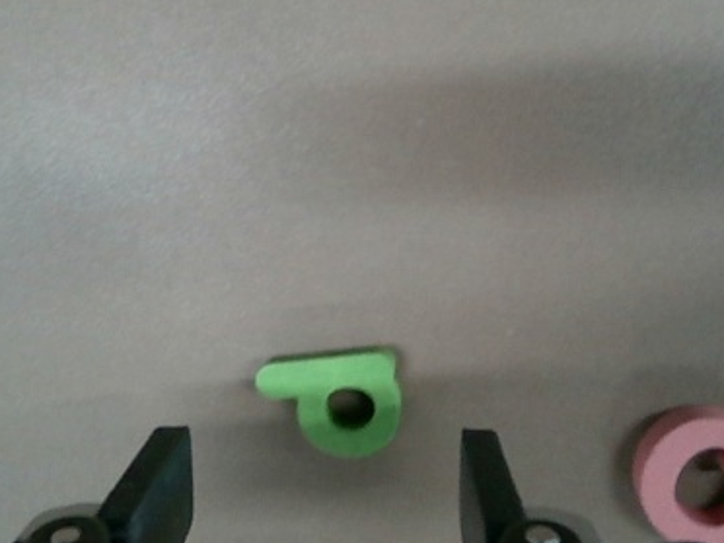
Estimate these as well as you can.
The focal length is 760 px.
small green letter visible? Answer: Yes
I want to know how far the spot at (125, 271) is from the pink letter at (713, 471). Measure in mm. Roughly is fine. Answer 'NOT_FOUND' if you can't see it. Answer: I get 148 mm.
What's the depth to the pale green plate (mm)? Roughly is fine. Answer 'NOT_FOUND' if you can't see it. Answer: NOT_FOUND
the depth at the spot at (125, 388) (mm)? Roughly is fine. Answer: 190 mm, roughly.
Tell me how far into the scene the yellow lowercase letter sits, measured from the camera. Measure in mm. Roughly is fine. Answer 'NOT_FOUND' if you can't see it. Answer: NOT_FOUND
